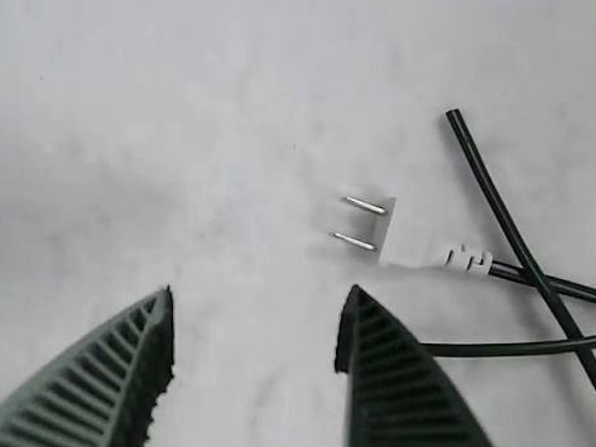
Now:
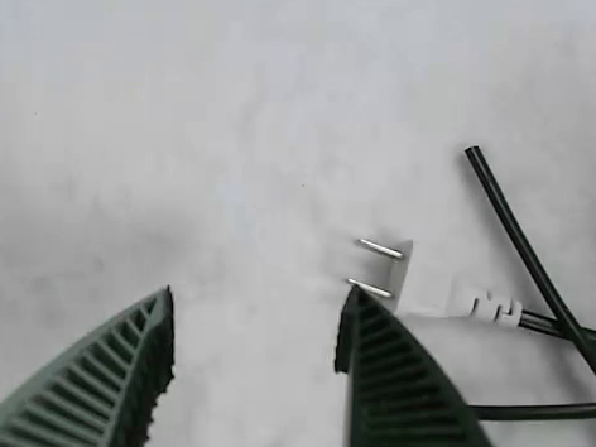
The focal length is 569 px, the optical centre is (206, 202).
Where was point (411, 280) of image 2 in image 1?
[392, 233]
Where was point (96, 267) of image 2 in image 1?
[100, 225]
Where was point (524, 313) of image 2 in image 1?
[494, 263]
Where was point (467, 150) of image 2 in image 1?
[448, 113]
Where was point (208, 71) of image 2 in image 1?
[203, 35]
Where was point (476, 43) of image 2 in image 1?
[460, 7]
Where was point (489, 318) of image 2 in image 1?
[462, 268]
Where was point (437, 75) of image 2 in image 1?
[422, 39]
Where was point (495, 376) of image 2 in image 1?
[465, 319]
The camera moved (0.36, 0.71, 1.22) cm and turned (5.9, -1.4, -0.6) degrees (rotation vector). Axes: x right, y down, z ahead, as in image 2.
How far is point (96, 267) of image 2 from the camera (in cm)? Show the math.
In image 1: (100, 225)
Lens distortion: small
Corrected for the turn = (100, 225) rotated by (-5.9, 1.4, 0.6) degrees = (113, 283)
Disparity in x = 113 - 96 = 17 px
Pixels from centre = 113 - 206 = -93 px
Depth = (focal length · move right - pixels from centre · move ahead) / disparity = (569 · 0.36 - (-93) · 1.22) / 17 = (204.84 - (-113.46)) / 17 = 318.3 / 17 = 18.7 cm
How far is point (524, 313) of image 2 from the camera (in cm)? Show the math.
In image 1: (494, 263)
Lens distortion: small
Corrected for the turn = (494, 263) rotated by (-5.9, 1.4, 0.6) degrees = (516, 328)
Disparity in y = 328 - 313 = 15 px
Pixels from centre = 328 - 202 = 126 px
Depth = (focal length · move down - pixels from centre · move ahead) / disparity = (569 · 0.71 - 126 · 1.22) / 15 = (403.99 - 153.72) / 15 = 250.27 / 15 = 16.7 cm
